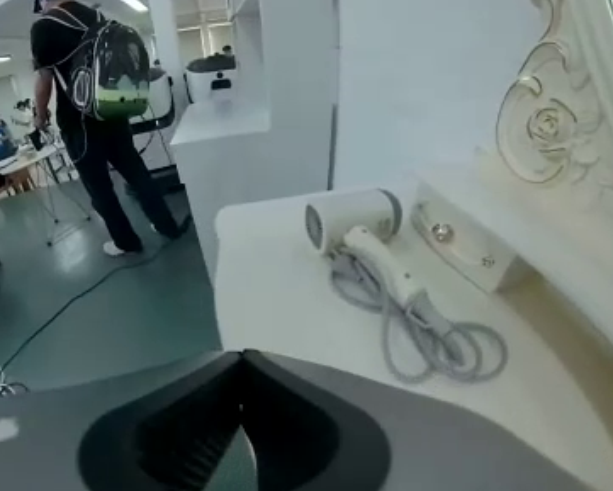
<question>How far does the hair dryer seen at (355, 223) lie from the point of view of this shot (centimetres)?</question>
<answer>32.7 cm</answer>
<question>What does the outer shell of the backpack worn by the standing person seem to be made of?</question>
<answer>It seems to be made of shiny, hard plastic.</answer>
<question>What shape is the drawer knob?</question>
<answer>Round, like a small ball</answer>
<question>What depth does the camera see pixel (391, 231) at (centimetres)?</question>
<answer>35.8 cm</answer>
<question>Check the photo: how much farther is pixel (192, 250) than pixel (97, 367) (centimetres)?</question>
<answer>64.1 cm</answer>
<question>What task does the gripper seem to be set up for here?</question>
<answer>It seems to be about to pick up or tidy the hair dryer on the dressing table.</answer>
